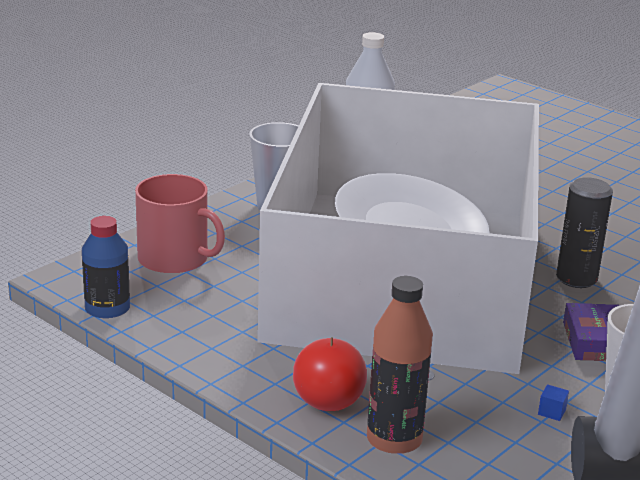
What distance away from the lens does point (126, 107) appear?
3754mm

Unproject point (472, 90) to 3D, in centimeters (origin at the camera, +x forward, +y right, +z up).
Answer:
(216.2, 26.8, 26.2)

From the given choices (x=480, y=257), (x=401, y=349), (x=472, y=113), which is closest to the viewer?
(x=401, y=349)

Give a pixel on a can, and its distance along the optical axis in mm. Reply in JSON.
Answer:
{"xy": [584, 232], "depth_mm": 1520}

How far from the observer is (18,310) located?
2.703 m

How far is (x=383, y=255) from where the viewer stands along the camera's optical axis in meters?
1.342

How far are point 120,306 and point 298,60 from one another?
2.819 m

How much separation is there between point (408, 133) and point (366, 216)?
209 millimetres

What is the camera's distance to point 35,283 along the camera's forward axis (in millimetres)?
1518

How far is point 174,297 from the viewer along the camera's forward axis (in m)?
1.502

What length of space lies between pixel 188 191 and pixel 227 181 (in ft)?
5.694

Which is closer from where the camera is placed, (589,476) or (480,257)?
(589,476)

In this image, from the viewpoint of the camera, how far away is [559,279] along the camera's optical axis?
157.0cm

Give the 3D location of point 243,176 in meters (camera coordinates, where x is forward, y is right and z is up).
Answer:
(3.355, -0.208, 0.173)

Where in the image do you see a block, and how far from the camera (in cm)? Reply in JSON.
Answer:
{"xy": [553, 402], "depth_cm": 130.3}

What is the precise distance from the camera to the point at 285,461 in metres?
1.262

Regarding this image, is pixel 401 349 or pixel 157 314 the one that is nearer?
pixel 401 349

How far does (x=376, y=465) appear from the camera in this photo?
123.1 cm

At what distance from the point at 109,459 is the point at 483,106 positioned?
3.392 ft
